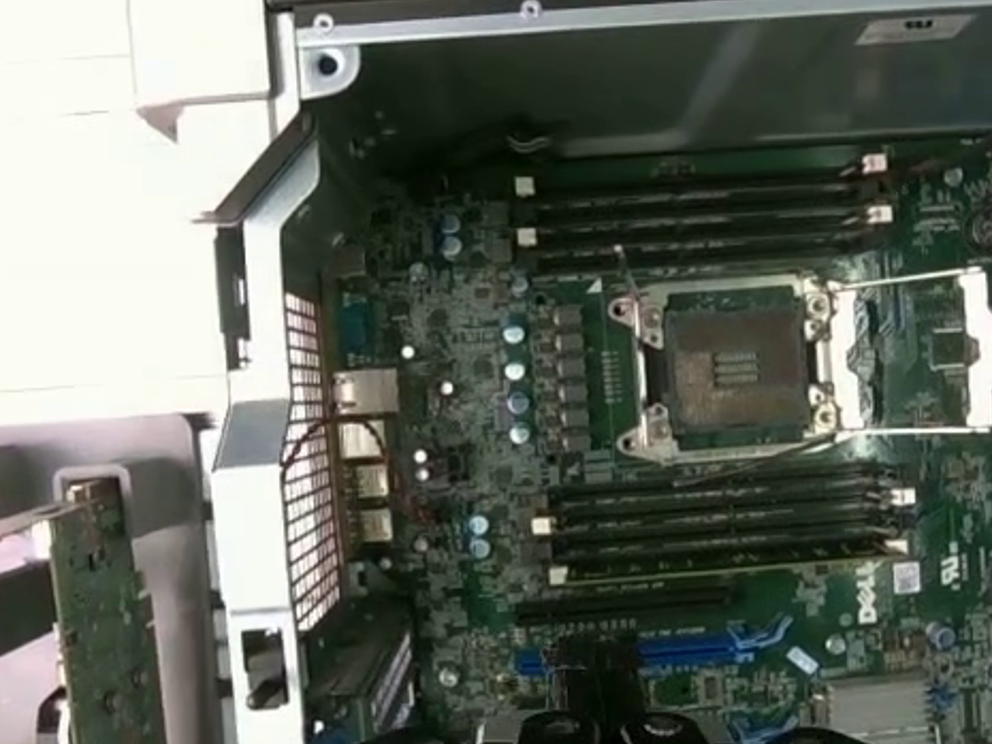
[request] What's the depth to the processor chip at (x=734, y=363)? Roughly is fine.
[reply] The processor chip at (x=734, y=363) sits about 35cm away.
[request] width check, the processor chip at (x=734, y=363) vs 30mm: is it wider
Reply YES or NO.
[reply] YES
